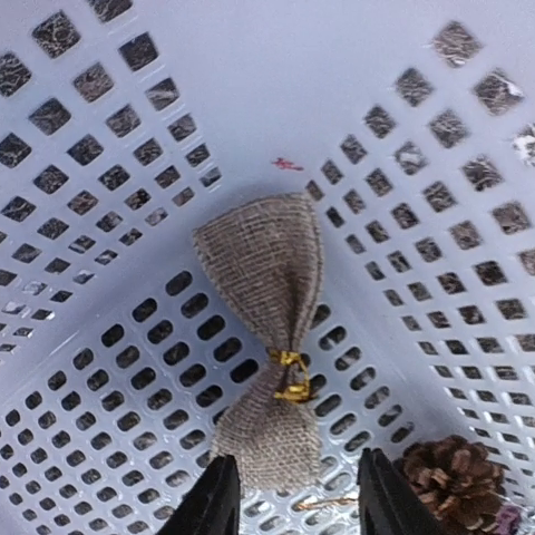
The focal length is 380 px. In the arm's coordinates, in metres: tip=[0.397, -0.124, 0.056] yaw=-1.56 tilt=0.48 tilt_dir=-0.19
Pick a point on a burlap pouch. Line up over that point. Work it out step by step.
Burlap pouch: pixel (261, 250)
Where the gripper would land: (291, 438)
Offset right in the picture ~ -0.008 m
Offset up in the picture ~ 0.062 m
Picture right, in the arm's axes = (cos(yaw), sin(yaw)) = (cos(-1.56), sin(-1.56)) = (0.011, -1.000)
Picture up, in the arm's axes = (-sin(yaw), cos(yaw)) = (1.000, 0.011)
Move = offset right * picture right + offset up * picture up = -0.008 * (0.011, -1.000) + 0.062 * (1.000, 0.011) = (0.062, 0.009) m
Goal = tip + move = (0.397, -0.124) + (0.062, 0.009) = (0.459, -0.115) m
Length of the move = sqrt(0.062**2 + 0.009**2) = 0.063 m
Lined up to begin with (within 0.02 m)? 0.063 >= 0.02, so no
